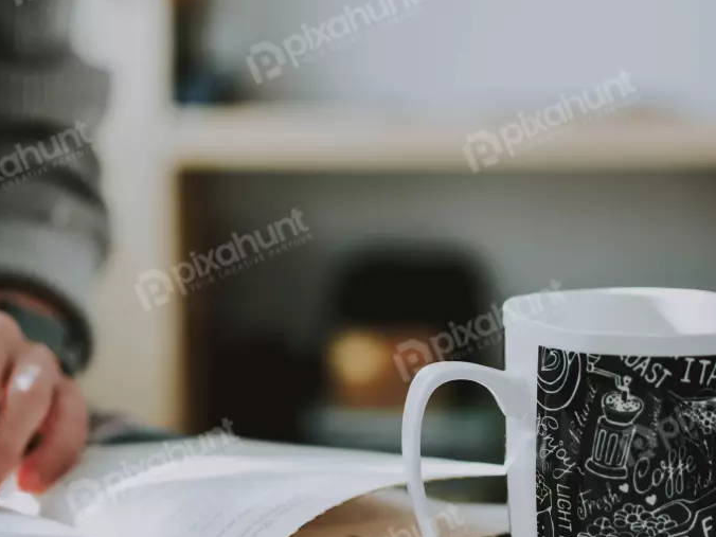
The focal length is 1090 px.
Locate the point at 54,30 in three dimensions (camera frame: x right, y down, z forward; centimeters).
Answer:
(-22, -18, 81)

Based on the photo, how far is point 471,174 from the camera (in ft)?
5.27

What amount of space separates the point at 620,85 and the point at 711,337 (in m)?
1.24

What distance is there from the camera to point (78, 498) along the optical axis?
48 cm

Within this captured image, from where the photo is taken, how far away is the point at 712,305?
413 millimetres

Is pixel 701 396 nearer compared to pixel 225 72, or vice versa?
pixel 701 396

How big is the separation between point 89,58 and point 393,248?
0.53m

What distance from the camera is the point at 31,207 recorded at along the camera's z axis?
74cm

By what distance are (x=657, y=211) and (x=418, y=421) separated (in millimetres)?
1314

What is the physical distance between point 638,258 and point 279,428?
59 centimetres

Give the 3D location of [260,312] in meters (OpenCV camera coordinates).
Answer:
(-0.15, 0.07, 1.66)

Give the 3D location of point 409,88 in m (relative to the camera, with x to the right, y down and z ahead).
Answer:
(0.07, -0.26, 1.59)

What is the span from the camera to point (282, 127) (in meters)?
1.29

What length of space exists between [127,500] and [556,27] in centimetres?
122

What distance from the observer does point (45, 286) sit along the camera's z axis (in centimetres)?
68

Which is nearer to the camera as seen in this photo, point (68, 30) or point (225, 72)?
point (68, 30)

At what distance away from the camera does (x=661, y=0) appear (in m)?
1.51

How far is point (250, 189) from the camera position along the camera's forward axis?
1641 millimetres

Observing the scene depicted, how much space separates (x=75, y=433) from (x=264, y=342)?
1111 mm

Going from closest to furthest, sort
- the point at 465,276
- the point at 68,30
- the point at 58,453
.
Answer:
the point at 58,453 → the point at 68,30 → the point at 465,276

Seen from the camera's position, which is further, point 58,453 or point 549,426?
point 58,453

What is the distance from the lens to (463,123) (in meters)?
1.29

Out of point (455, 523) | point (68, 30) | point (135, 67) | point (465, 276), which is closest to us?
point (455, 523)
